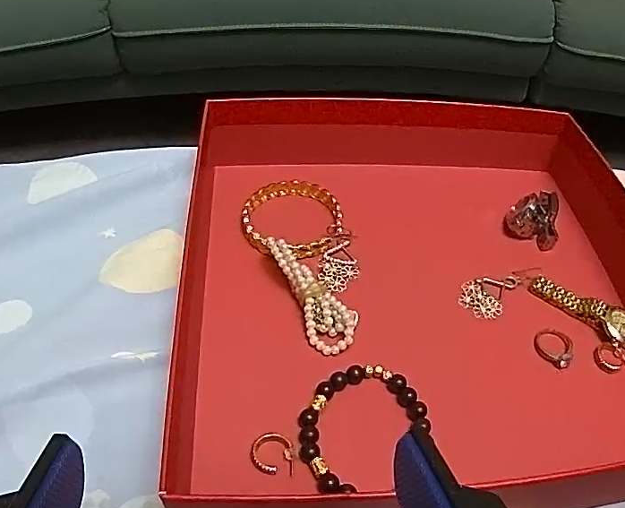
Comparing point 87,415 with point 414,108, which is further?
point 414,108

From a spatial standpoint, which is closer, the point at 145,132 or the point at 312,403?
the point at 312,403

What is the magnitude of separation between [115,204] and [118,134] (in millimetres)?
844

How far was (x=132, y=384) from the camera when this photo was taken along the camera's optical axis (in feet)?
0.763

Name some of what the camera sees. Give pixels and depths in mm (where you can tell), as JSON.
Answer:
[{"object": "dark clip", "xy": [530, 219], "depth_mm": 308}, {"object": "gold bracelet", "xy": [284, 203]}, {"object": "gold watch", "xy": [588, 306], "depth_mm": 270}, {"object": "pearl strand", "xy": [320, 302]}, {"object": "dark bead bracelet", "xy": [364, 409]}, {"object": "snowflake earring", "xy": [481, 297], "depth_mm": 281}]

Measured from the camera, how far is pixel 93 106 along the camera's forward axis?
117.5 centimetres

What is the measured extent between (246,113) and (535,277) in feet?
0.626

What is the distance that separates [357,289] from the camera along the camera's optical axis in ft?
0.926

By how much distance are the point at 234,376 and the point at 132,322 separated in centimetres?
5.9

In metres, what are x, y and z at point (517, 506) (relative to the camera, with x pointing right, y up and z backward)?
(0.078, -0.090, -0.179)

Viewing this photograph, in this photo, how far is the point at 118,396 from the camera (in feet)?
0.750

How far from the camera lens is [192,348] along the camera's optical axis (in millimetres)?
227

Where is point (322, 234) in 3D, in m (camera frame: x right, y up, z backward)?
(0.006, 0.011, -0.310)

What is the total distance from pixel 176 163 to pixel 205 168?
64mm

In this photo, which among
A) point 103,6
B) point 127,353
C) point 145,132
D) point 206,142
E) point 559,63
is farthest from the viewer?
point 145,132

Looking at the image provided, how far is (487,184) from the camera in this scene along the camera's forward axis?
0.351m

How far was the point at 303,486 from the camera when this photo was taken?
8.04 inches

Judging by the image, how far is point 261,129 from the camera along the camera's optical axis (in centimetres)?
33.4
